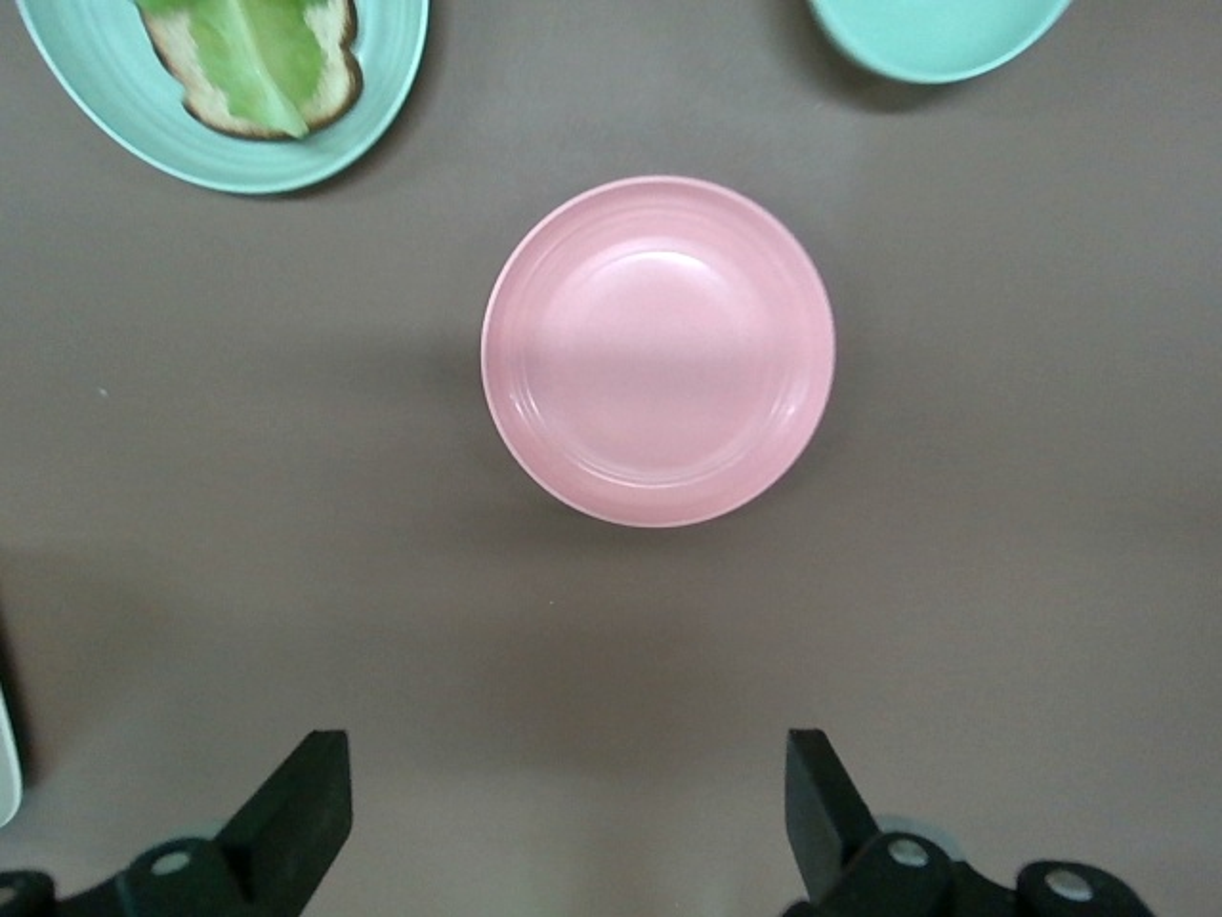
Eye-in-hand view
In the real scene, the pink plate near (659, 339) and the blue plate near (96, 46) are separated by 32.3 cm, point to point.
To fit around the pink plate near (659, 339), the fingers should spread 19.5 cm.
